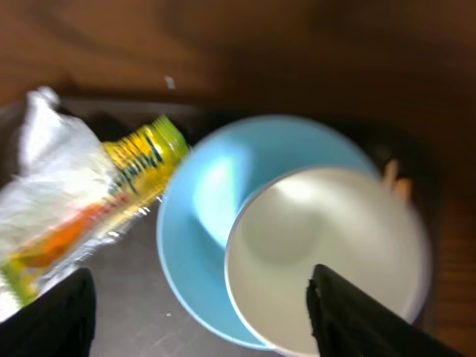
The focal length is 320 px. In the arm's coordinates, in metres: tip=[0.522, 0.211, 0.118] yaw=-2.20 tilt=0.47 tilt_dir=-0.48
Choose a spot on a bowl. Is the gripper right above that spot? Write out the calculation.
Bowl: pixel (269, 145)
Where the gripper would land: (210, 238)
Offset right in the image ≈ 0.034 m
Offset up in the image ≈ 0.056 m
Image right, in the arm's axes = (cos(yaw), sin(yaw)) = (cos(-2.20), sin(-2.20)) = (-0.589, -0.808)
Image up, in the arm's axes = (-sin(yaw), cos(yaw)) = (0.808, -0.589)
Move = offset right × image right + offset up × image up = 0.034 × (-0.589, -0.808) + 0.056 × (0.808, -0.589) = (0.025, -0.060) m
Target = tip + move = (0.522, 0.211) + (0.025, -0.060) = (0.547, 0.151) m
Length of the move = √(0.025² + (-0.060)²) = 0.065 m
Lined up (within 0.02 m)? 0.065 ≥ 0.02, so no
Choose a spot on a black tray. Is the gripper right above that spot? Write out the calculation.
Black tray: pixel (147, 327)
Where the gripper would land: (210, 238)
Offset right in the image ≈ -0.043 m
Offset up in the image ≈ -0.063 m
Image right, in the arm's axes = (cos(yaw), sin(yaw)) = (cos(-2.20), sin(-2.20)) = (-0.589, -0.808)
Image up, in the arm's axes = (-sin(yaw), cos(yaw)) = (0.808, -0.589)
Move = offset right × image right + offset up × image up = -0.043 × (-0.589, -0.808) + (-0.063) × (0.808, -0.589) = (-0.026, 0.072) m
Target = tip + move = (0.522, 0.211) + (-0.026, 0.072) = (0.496, 0.283) m
Length of the move = √((-0.026)² + 0.072²) = 0.077 m
Lined up (within 0.02 m)? 0.077 ≥ 0.02, so no
